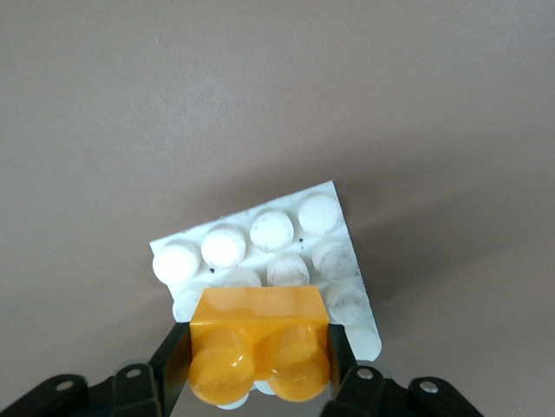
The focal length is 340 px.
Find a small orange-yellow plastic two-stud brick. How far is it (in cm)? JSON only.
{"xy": [258, 334], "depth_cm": 14.7}
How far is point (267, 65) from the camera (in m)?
0.21
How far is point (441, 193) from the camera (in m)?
0.23
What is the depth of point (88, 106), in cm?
20.7
